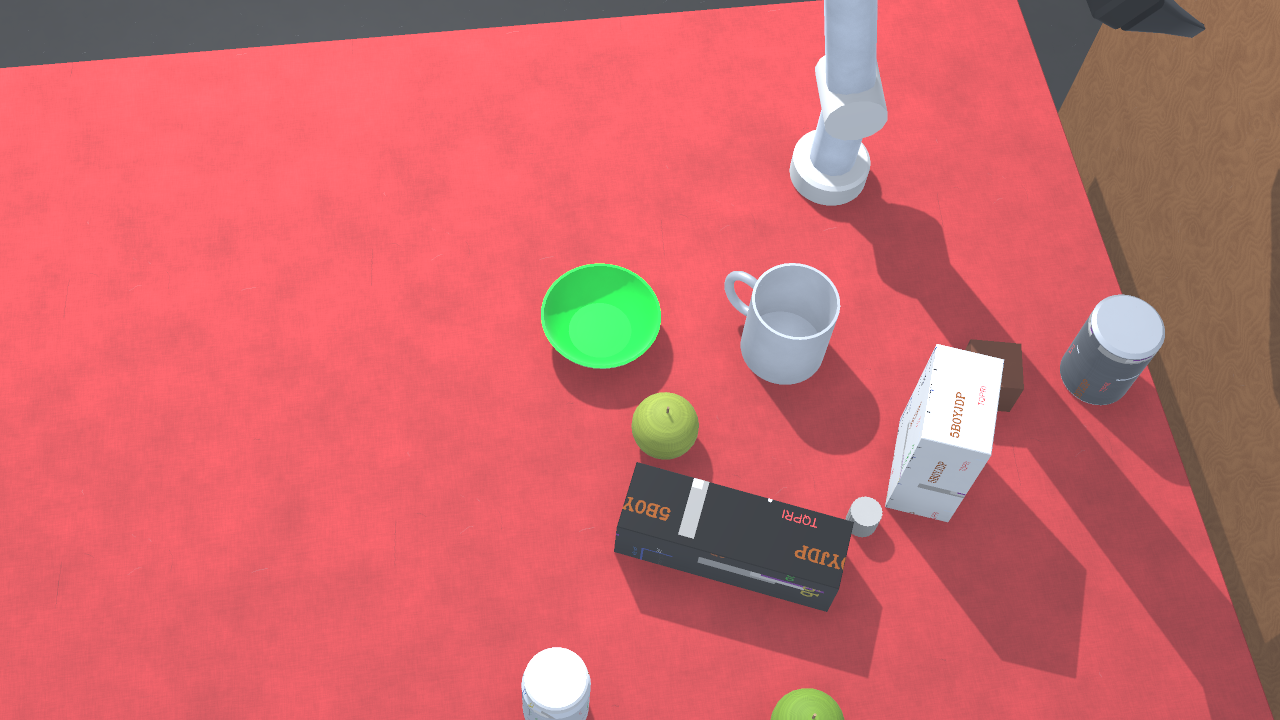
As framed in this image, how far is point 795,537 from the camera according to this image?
54.39 inches

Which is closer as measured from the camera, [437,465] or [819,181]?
[437,465]

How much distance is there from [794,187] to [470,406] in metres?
0.448

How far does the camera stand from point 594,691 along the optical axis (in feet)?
4.494

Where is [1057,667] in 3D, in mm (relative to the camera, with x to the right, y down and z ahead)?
(399, 294, 1406)

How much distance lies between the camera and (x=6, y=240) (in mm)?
1562

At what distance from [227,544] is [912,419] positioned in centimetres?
67.1

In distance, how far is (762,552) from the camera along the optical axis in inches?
54.04

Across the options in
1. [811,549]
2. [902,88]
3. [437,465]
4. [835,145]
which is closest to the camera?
[811,549]

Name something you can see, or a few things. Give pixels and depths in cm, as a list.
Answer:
- cap (864, 516): 143.6 cm
- can (1112, 349): 145.0 cm

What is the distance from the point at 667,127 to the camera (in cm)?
168.1

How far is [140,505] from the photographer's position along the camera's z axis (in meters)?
1.431

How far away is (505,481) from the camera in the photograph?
4.804 ft

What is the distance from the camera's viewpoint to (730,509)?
139.1 centimetres

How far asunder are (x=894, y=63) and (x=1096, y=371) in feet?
1.550

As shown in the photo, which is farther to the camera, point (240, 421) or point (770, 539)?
point (240, 421)

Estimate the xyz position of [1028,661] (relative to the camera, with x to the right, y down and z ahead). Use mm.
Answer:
(371, 288, 1407)

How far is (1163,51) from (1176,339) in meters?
0.352
